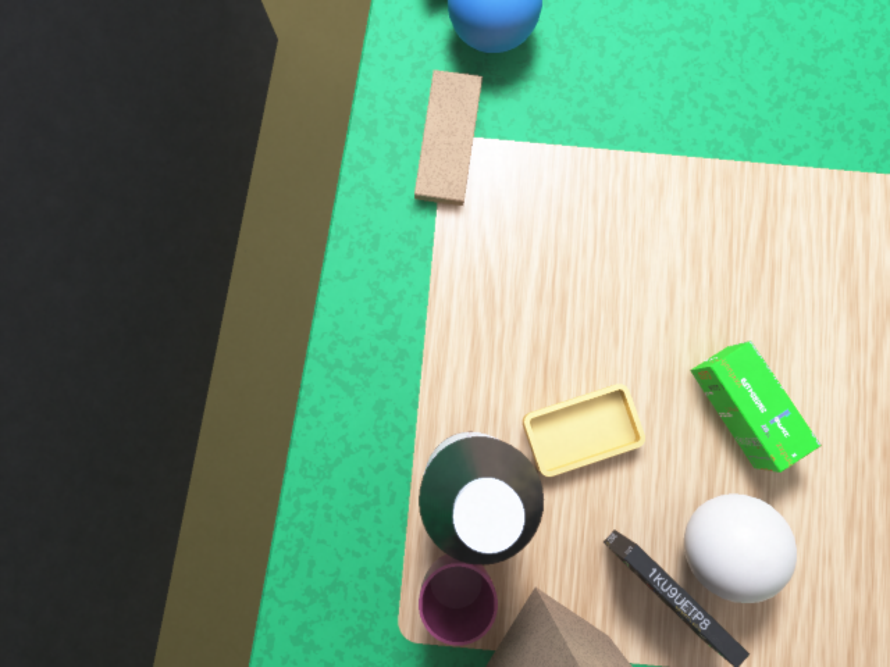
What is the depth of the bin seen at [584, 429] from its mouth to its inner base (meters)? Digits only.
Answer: 0.012
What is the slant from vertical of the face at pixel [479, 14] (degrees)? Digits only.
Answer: 39
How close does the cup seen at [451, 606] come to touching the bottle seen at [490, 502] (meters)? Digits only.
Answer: 0.014
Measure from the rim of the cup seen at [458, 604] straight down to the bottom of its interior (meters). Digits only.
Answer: 0.057
